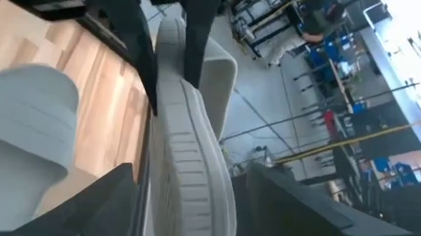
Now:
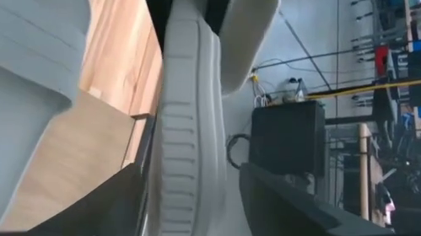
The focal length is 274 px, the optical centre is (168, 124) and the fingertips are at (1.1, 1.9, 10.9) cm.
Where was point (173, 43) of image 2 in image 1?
[165, 96]
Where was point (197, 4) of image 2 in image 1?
[177, 70]
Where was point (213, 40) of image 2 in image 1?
[195, 91]
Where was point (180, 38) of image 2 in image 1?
[169, 92]
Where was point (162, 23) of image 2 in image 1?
[152, 86]
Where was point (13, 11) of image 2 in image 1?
[20, 99]
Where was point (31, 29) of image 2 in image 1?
[35, 113]
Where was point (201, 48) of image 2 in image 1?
[187, 97]
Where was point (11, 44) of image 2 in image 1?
[18, 124]
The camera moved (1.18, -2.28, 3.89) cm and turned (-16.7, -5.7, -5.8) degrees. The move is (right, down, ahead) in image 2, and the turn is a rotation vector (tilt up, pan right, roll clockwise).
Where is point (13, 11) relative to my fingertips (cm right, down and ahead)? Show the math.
Match in image 1: (20, 99)
Lens distortion: small
Without the rotation = (20, 99) rotated by (16.7, 5.7, 5.8) degrees = (51, 3)
Parallax in x = 51 − 13 = 38 px
Pixels from centre = 51 − 168 = -117 px
Depth = (focal length × move right − pixels from centre × move ahead) ÷ parallax = (274 × 1.18 − (-117) × 3.89) ÷ 38 = (323.32 − (-455.13)) ÷ 38 = 778.45 ÷ 38 = 20.5 cm
Right of the camera ≈ -11.7 cm
Down from the camera ≈ -8.6 cm
Offset = (right, down, depth) − fingertips = (-11.7, -8.6, 20.5) − (1.1, 1.9, 10.9) = (-12.8, -10.5, 9.6) cm
If I closed now, would that point be between the fingertips? no
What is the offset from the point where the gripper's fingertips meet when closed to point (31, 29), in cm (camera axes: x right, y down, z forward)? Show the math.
Match in image 1: (35, 113)
Lens distortion: small
Without the rotation = (35, 113) rotated by (16.7, 5.7, 5.8) degrees = (66, 19)
Parallax in x = 66 − 31 = 35 px
Pixels from centre = 66 − 168 = -102 px
Depth = (focal length × move right − pixels from centre × move ahead) ÷ parallax = (274 × 1.18 − (-102) × 3.89) ÷ 35 = (323.32 − (-396.78)) ÷ 35 = 720.1 ÷ 35 = 20.6 cm
Right of the camera = (x − centre x) × depth ÷ focal length = (31 − 168) × 20.6 ÷ 274 = -10.3 cm
Down from the camera = (y − centre y) × depth ÷ focal length = (29 − 124) × 20.6 ÷ 274 = -7.1 cm
Offset = (right, down, depth) − fingertips = (-10.3, -7.1, 20.6) − (1.1, 1.9, 10.9) = (-11.4, -9.0, 9.7) cm
If I closed now, would that point be between the fingertips? no
